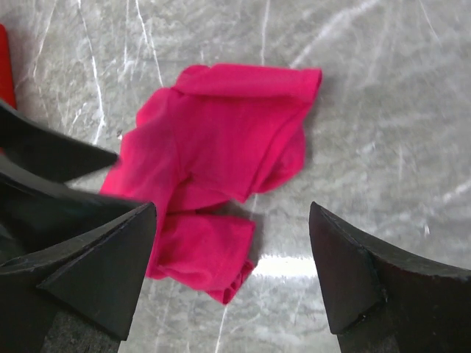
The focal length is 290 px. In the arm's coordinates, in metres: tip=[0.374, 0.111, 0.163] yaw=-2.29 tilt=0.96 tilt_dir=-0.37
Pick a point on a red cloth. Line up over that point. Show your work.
Red cloth: at (218, 137)
Going straight down, the gripper lands at: (305, 193)
Gap right in the picture ≈ -0.069 m
Gap up in the picture ≈ 0.053 m
Picture right, in the arm's axes = (cos(yaw), sin(yaw)) = (cos(-2.29), sin(-2.29)) = (-0.659, -0.752)
Picture up, in the arm's axes = (-sin(yaw), cos(yaw)) = (0.752, -0.659)
Move = gap right × picture right + gap up × picture up = -0.069 × (-0.659, -0.752) + 0.053 × (0.752, -0.659) = (0.085, 0.017) m
Goal = tip + move = (0.374, 0.111) + (0.085, 0.017) = (0.459, 0.128) m
Distance to move = √(0.085² + 0.017²) = 0.087 m
Lined up to begin with (within 0.02 m)? 0.087 ≥ 0.02, so no
